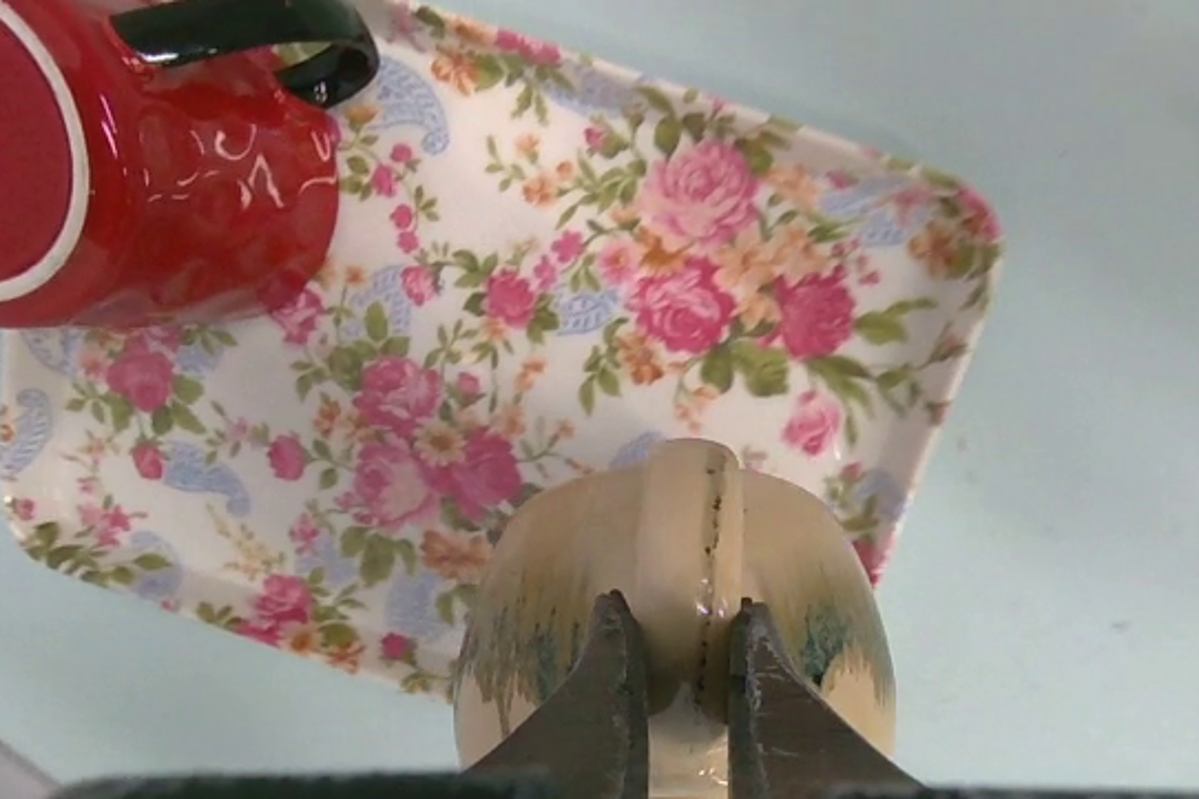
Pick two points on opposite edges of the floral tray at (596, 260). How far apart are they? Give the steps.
Actual size: about 21.3 cm
Edge pixels: (378, 673), (583, 58)
Apparent size = sqrt((583 - 378)^2 + (673 - 58)^2) = 648 px
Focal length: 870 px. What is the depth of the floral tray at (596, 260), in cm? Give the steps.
Depth = focal length * actual size / apparent size = 870 * 21.3 / 648 = 28.6 cm
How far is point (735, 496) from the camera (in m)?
0.138
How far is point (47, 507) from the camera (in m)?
0.309
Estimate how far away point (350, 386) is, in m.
0.286
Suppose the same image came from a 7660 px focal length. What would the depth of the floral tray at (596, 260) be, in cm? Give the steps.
Depth = focal length * actual size / apparent size = 7660 * 21.3 / 648 = 251.8 cm
